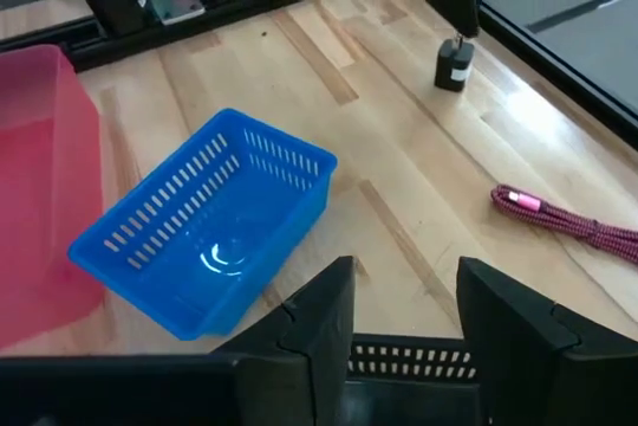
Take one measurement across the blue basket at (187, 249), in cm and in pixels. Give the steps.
Real size: about 15.2 cm
Edge pixels: (137, 306), (273, 127)
Size in pixels = sqrt((273 - 137)^2 + (306 - 127)^2) = 225 px
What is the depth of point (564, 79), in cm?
39.2
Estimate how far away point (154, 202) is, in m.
0.281
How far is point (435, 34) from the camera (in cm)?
45.4
